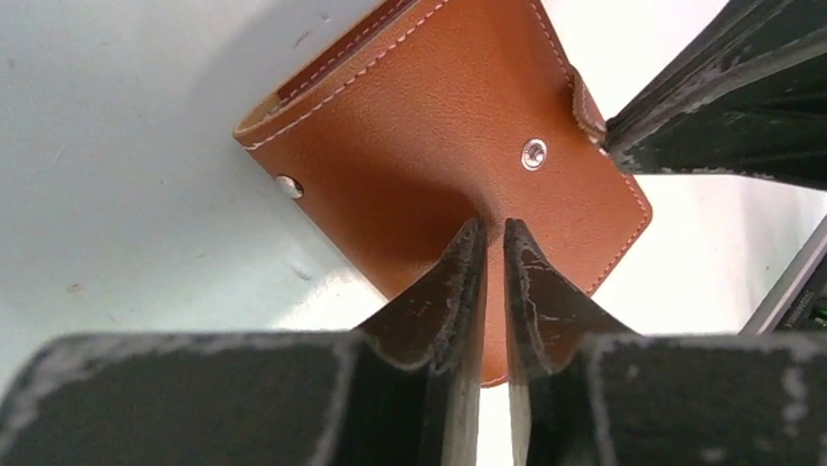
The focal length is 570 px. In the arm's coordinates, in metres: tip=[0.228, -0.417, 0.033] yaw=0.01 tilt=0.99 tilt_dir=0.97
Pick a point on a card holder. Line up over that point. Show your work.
Card holder: at (431, 130)
Spot straight below the gripper: (436, 215)
Offset right in the image ~ -0.019 m
Offset up in the image ~ 0.027 m
Image right, in the arm's axes = (cos(yaw), sin(yaw)) = (cos(0.01), sin(0.01)) = (1.000, 0.010)
Image up, in the arm's axes = (-sin(yaw), cos(yaw)) = (-0.010, 1.000)
Move = offset right * image right + offset up * image up = -0.019 * (1.000, 0.010) + 0.027 * (-0.010, 1.000) = (-0.019, 0.027) m
New position = tip + move = (0.228, -0.417) + (-0.019, 0.027) = (0.209, -0.390) m
Length of the move = sqrt((-0.019)**2 + 0.027**2) = 0.033 m
Lined up before the move (within 0.02 m)? 0.033 >= 0.02, so no
